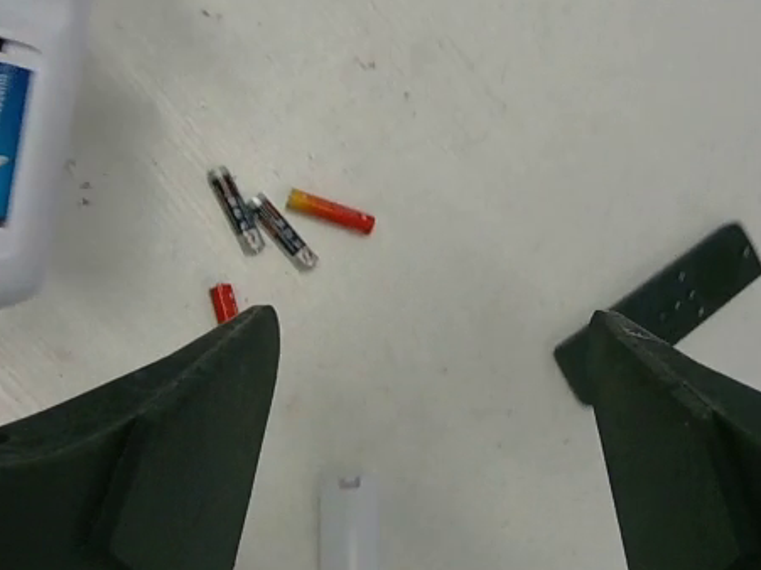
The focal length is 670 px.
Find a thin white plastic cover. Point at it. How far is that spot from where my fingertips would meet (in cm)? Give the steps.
Where the fingertips would meet: pixel (430, 324), depth ≈ 14.9 cm
Thin white plastic cover: pixel (348, 496), depth ≈ 31.6 cm
Ahead = object depth - fingertip depth = 31.6 - 14.9 = 16.7 cm
Right of the fingertips ≈ -4.2 cm
Down from the fingertips ≈ 10.3 cm
Total distance = sqrt(ahead^2 + right^2 + down^2) = sqrt(16.7^2 + (-4.2)^2 + 10.3^2) = 20.1 cm
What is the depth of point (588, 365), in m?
0.354
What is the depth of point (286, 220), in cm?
31.7
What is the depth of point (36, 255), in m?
0.188
